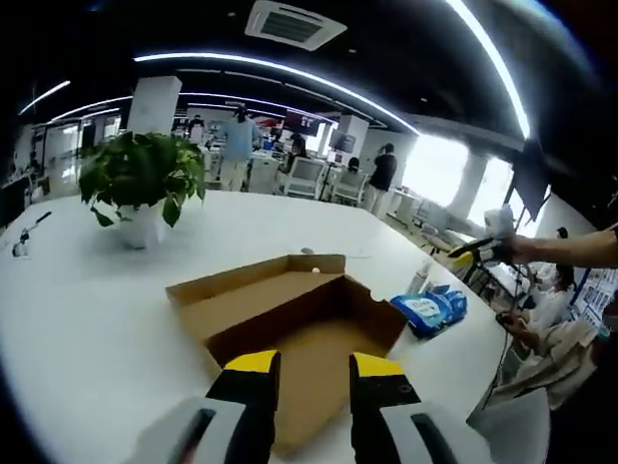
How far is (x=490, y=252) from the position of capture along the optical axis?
34.1 cm

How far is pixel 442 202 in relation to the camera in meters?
3.921

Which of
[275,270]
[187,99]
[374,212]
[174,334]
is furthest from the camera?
[187,99]

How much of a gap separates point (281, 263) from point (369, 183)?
3255mm

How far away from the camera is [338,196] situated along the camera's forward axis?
11.045 feet

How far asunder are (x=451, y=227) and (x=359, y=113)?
3751 millimetres

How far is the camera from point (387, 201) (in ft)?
12.488

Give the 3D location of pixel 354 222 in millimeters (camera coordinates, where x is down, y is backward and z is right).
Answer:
(-46, -1035, 223)

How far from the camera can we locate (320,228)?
0.832 m

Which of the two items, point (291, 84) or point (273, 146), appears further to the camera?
point (273, 146)

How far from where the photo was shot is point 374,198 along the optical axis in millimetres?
3438

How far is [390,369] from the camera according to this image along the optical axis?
0.074 metres

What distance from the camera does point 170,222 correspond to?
38.1 cm

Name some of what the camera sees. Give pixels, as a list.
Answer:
- white bench [95, 326]

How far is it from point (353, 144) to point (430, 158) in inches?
83.30

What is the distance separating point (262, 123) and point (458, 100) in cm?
537.6

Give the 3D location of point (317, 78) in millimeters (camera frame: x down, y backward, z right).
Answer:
(-3011, -3324, 127)

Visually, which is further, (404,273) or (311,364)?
(404,273)
